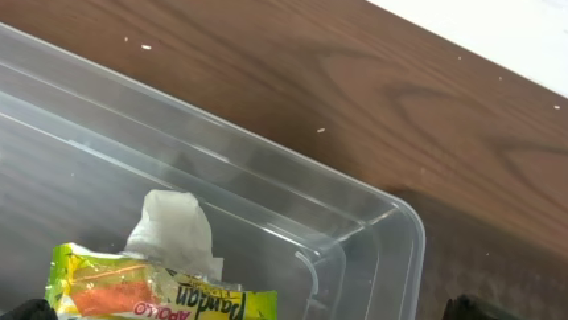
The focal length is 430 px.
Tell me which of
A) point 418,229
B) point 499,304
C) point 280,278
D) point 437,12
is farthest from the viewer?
point 437,12

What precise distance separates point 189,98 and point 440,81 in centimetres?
24.9

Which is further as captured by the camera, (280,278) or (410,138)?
(410,138)

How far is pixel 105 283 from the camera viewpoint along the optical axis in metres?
0.240

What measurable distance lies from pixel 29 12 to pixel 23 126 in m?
0.111

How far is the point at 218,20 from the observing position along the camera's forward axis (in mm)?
393

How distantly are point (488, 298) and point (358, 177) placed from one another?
0.447 ft

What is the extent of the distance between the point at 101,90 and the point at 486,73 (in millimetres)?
389

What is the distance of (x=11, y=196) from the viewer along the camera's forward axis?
27.4 cm

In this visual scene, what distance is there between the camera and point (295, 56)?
1.308 feet

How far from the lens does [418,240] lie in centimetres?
22.9

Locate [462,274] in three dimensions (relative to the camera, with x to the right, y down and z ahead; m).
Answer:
(0.141, 0.090, 0.347)

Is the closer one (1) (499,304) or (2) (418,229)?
(2) (418,229)

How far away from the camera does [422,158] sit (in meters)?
0.387

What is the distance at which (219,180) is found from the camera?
0.933 ft

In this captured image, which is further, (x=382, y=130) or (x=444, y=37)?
(x=444, y=37)

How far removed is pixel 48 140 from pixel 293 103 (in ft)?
0.648

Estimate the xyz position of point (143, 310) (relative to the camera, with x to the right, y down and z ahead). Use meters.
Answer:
(-0.081, 0.086, 0.238)

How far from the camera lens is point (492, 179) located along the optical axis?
15.73 inches

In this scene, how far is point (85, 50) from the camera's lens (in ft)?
1.118

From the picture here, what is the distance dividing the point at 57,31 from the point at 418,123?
324 millimetres

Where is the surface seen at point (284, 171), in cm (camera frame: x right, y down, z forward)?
(0.0, 0.6, 24.5)

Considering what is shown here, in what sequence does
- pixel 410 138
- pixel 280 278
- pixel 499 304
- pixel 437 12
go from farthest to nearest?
pixel 437 12 > pixel 410 138 > pixel 499 304 > pixel 280 278
